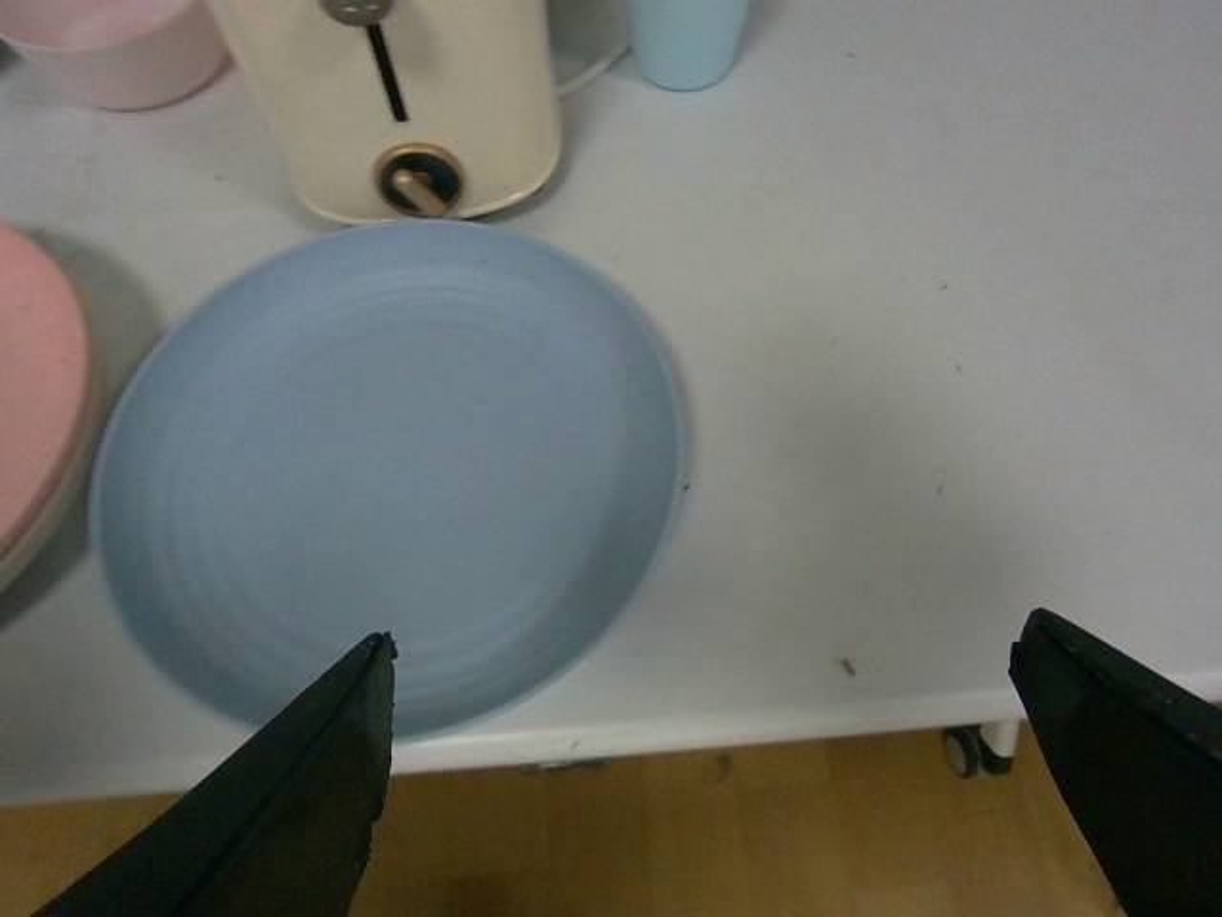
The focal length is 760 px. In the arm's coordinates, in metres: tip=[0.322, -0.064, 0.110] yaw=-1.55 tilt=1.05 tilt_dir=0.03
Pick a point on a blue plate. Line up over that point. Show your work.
Blue plate: at (409, 434)
Where the gripper would land: (636, 803)
Gap right in the image ≈ -0.094 m
Gap up in the image ≈ 0.140 m
Image right, in the arm's axes = (cos(yaw), sin(yaw)) = (cos(-1.55), sin(-1.55)) = (0.021, -1.000)
Image up, in the arm's axes = (-sin(yaw), cos(yaw)) = (1.000, 0.021)
Move = gap right * image right + gap up * image up = -0.094 * (0.021, -1.000) + 0.140 * (1.000, 0.021) = (0.138, 0.097) m
New position = tip + move = (0.322, -0.064) + (0.138, 0.097) = (0.460, 0.033) m
Distance to move = sqrt(0.138^2 + 0.097^2) = 0.169 m
Lined up already (within 0.02 m)? 0.169 >= 0.02, so no
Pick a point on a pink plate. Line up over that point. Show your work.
Pink plate: at (48, 386)
Where the gripper would land: (636, 803)
Gap right in the image ≈ -0.238 m
Gap up in the image ≈ 0.149 m
Image right, in the arm's axes = (cos(yaw), sin(yaw)) = (cos(-1.55), sin(-1.55)) = (0.021, -1.000)
Image up, in the arm's axes = (-sin(yaw), cos(yaw)) = (1.000, 0.021)
Move = gap right * image right + gap up * image up = -0.238 * (0.021, -1.000) + 0.149 * (1.000, 0.021) = (0.144, 0.241) m
New position = tip + move = (0.322, -0.064) + (0.144, 0.241) = (0.466, 0.177) m
Distance to move = sqrt(0.144^2 + 0.241^2) = 0.281 m
Lined up already (within 0.02 m)? 0.281 >= 0.02, so no
